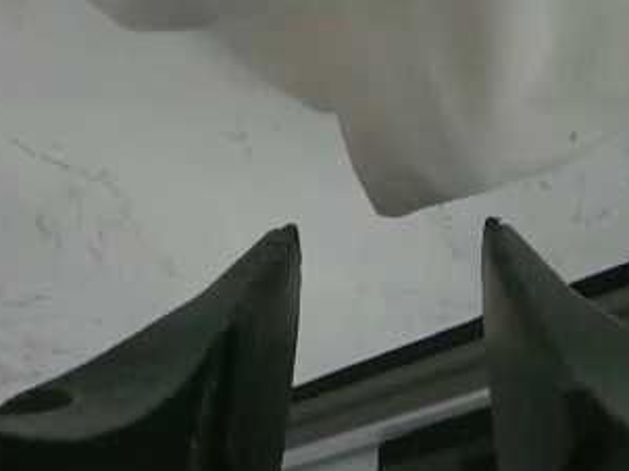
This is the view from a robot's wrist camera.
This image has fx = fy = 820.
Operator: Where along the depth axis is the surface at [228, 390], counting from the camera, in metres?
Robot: 0.085 m
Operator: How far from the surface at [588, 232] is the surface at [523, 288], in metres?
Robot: 0.102 m
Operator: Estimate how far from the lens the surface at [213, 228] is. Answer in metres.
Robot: 0.211 m
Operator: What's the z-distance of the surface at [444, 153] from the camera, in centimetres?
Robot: 12.7 cm
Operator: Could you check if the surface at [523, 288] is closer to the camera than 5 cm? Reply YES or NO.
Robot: NO
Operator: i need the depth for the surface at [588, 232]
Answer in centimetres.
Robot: 19.9 cm
